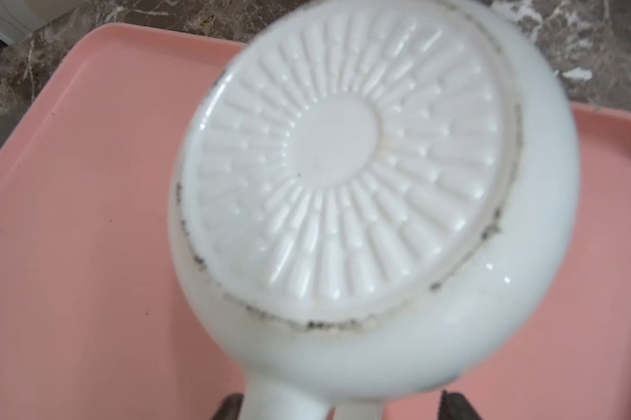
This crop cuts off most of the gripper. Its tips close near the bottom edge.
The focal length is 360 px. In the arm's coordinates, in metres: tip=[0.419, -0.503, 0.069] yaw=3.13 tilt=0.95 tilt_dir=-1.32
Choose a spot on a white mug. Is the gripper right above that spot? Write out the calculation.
White mug: pixel (376, 190)
Going straight down, the gripper lands at: (342, 415)
Offset right in the picture: about 0.022 m
Offset up in the picture: about 0.039 m
Picture right, in the arm's axes = (cos(yaw), sin(yaw)) = (cos(3.13), sin(3.13)) = (-1.000, 0.012)
Picture up, in the arm's axes = (-sin(yaw), cos(yaw)) = (-0.012, -1.000)
Move = offset right * picture right + offset up * picture up = 0.022 * (-1.000, 0.012) + 0.039 * (-0.012, -1.000) = (-0.022, -0.039) m
Target = tip + move = (0.419, -0.503) + (-0.022, -0.039) = (0.397, -0.542) m
Distance to move = sqrt((-0.022)^2 + (-0.039)^2) = 0.045 m
Lined up (within 0.02 m)? 0.045 >= 0.02, so no
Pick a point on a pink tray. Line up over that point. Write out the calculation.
Pink tray: pixel (41, 381)
Going straight down, the gripper lands at: (342, 415)
Offset right in the picture: about -0.176 m
Offset up in the picture: about 0.011 m
Picture right, in the arm's axes = (cos(yaw), sin(yaw)) = (cos(3.13), sin(3.13)) = (-1.000, 0.012)
Picture up, in the arm's axes = (-sin(yaw), cos(yaw)) = (-0.012, -1.000)
Move = offset right * picture right + offset up * picture up = -0.176 * (-1.000, 0.012) + 0.011 * (-0.012, -1.000) = (0.176, -0.013) m
Target = tip + move = (0.419, -0.503) + (0.176, -0.013) = (0.595, -0.516) m
Distance to move = sqrt(0.176^2 + (-0.013)^2) = 0.176 m
Already lined up (within 0.02 m)? 0.176 >= 0.02, so no
